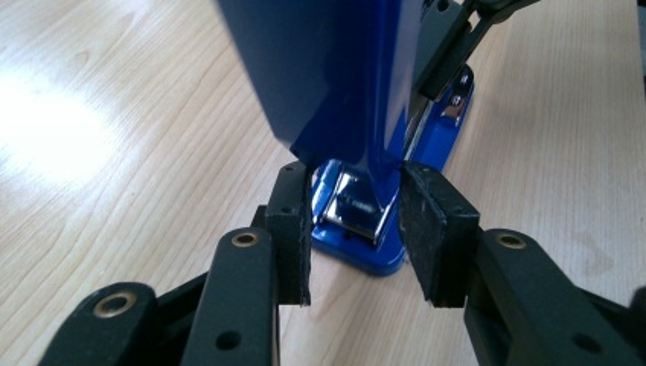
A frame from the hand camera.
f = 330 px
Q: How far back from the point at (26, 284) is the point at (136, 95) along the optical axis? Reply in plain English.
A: The depth offset of the point at (136, 95) relative to the point at (26, 284) is 6.1 centimetres.
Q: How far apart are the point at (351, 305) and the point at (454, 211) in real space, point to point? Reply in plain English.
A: Between the point at (351, 305) and the point at (454, 211), the distance is 8.5 centimetres.
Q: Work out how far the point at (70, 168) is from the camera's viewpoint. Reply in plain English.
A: The distance between the lens and the point at (70, 168) is 17.9 centimetres.
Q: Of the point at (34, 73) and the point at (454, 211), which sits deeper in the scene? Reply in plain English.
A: Of the point at (34, 73) and the point at (454, 211), the more distant from the viewpoint is the point at (34, 73).
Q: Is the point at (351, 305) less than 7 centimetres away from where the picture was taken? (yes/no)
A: No
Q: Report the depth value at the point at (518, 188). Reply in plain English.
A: The camera sees the point at (518, 188) at a depth of 16.1 centimetres.
